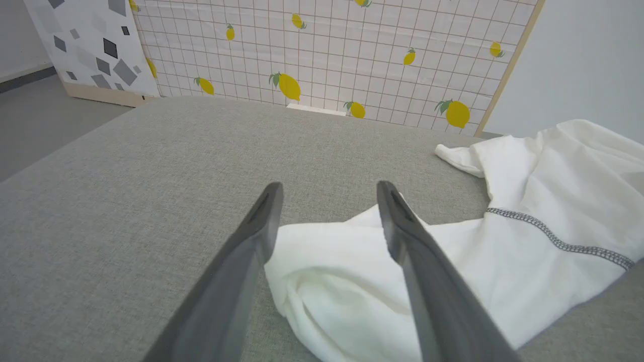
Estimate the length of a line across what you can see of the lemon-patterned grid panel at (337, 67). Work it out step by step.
Physical span ≈ 124.8 cm
Opposite edges: (156, 67), (507, 67)
Span in pixels = 507 − 156 = 351 px
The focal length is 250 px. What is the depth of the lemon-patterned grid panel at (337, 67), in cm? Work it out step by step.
Distance = focal length × physical span / span in pixels = 250 × 124.8 / 351 = 88.9 cm
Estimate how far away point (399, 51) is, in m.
0.762
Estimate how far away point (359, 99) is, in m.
0.883
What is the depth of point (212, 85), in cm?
97.3
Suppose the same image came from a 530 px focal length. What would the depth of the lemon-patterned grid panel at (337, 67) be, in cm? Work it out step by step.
Distance = focal length × physical span / span in pixels = 530 × 124.8 / 351 = 188.4 cm
